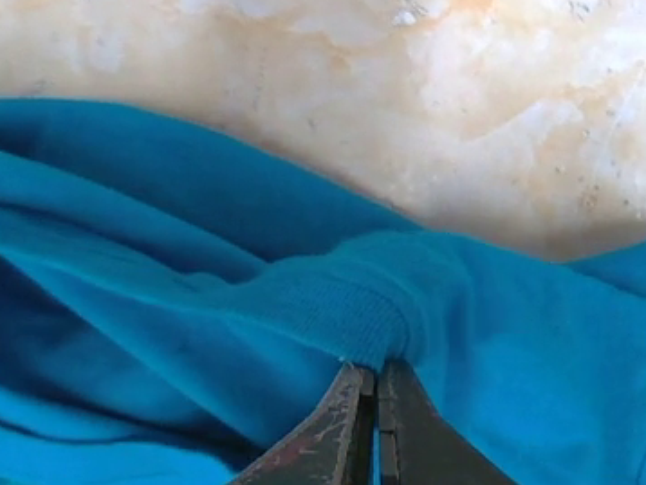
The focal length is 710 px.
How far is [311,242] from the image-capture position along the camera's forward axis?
0.758ft

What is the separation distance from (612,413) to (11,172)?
0.189 meters

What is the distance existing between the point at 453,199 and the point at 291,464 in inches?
6.47

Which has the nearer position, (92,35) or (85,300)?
(85,300)

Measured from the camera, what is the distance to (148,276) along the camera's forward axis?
0.199 metres

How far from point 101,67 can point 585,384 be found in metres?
0.202

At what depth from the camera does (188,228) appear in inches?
8.31

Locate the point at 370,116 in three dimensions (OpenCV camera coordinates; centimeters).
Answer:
(1.7, -4.3, 24.7)

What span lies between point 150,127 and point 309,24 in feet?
0.212

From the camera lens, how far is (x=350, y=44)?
24.7 centimetres

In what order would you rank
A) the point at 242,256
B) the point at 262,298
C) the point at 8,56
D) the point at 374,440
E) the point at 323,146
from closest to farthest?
the point at 374,440 → the point at 262,298 → the point at 242,256 → the point at 323,146 → the point at 8,56

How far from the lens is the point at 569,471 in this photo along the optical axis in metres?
0.205

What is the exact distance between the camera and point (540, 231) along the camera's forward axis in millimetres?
236

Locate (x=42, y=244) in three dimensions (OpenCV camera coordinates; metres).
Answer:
(-0.076, 0.001, 0.202)

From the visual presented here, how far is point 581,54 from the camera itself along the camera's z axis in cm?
22.8

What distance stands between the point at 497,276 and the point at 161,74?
0.478 feet

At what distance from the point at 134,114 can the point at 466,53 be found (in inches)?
4.40

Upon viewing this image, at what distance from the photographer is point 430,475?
0.086 meters

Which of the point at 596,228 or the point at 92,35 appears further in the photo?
the point at 92,35

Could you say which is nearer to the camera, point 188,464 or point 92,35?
point 188,464

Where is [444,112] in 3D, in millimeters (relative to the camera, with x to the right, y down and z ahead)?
(42, -44, 241)

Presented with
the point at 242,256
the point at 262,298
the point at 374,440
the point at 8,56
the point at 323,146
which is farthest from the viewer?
the point at 8,56

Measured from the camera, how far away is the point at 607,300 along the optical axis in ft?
0.649
